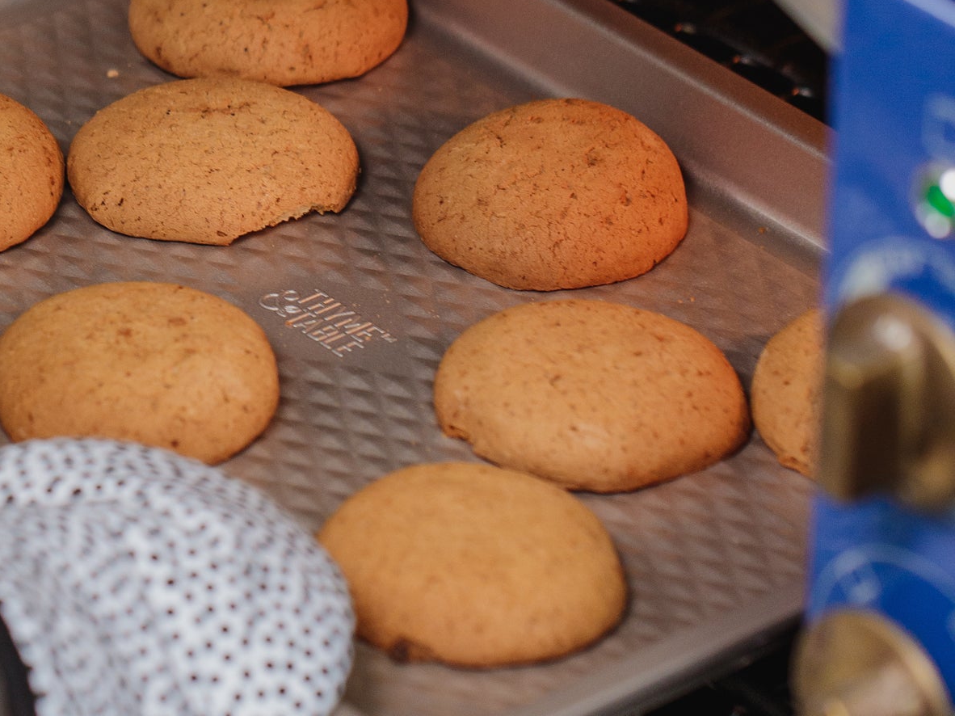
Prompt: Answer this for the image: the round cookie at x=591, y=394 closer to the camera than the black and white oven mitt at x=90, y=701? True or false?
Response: False.

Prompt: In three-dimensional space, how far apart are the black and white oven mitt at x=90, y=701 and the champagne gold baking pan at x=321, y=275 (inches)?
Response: roughly 12.8 inches

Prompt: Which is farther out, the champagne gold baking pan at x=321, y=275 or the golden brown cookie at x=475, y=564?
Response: The champagne gold baking pan is farther.

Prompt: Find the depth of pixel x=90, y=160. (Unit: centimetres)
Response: Looks like 117.7 centimetres.

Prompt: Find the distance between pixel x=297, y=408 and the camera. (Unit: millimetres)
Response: That's 1085 millimetres.

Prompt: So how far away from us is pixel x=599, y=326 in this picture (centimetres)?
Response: Estimated at 109.0 centimetres.

